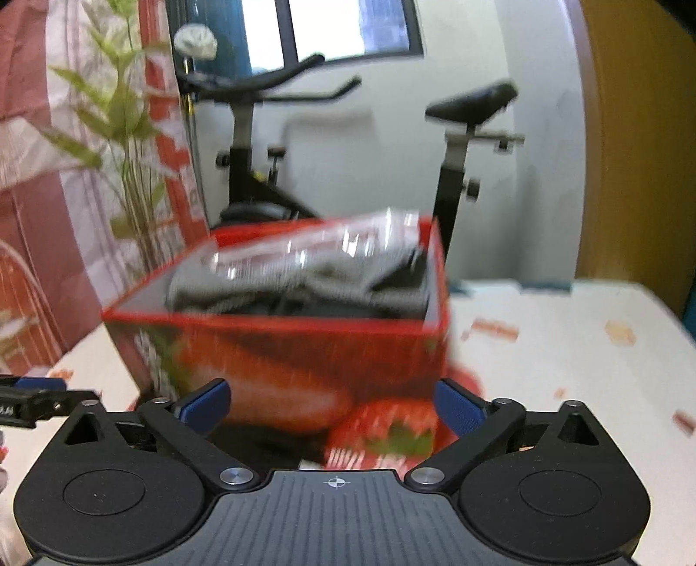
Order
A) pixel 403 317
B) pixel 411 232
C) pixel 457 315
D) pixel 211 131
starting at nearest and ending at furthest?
pixel 403 317 → pixel 411 232 → pixel 457 315 → pixel 211 131

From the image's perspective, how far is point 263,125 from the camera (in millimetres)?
1036

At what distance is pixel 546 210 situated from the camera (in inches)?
25.92

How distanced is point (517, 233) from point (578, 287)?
60.1 cm

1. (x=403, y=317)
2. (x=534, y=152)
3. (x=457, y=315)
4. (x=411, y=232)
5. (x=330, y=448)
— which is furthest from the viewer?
(x=534, y=152)

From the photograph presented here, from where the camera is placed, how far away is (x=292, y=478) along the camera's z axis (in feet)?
0.198

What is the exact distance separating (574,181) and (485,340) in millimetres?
422

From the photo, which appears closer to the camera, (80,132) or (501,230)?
(80,132)

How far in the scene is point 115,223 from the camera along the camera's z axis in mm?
536

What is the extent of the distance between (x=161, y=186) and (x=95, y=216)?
199mm

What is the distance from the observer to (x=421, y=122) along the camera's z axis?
905 millimetres

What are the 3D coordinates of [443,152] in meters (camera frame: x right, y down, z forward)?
(0.353, -0.491, 0.932)

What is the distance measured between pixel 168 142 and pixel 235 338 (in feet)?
2.261

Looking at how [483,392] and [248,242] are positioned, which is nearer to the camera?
[483,392]

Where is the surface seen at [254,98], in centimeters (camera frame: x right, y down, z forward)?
(-21.5, -54.9, 72.4)

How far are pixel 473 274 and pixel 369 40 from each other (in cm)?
97.0

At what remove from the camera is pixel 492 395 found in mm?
277

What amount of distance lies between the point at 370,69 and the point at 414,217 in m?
0.829

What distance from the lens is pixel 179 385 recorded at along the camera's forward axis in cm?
26.3

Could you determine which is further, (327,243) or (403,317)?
(327,243)

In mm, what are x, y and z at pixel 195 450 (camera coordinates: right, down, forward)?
(-34, 36, 68)

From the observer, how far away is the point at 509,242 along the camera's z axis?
1010 mm

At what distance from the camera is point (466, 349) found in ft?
1.123
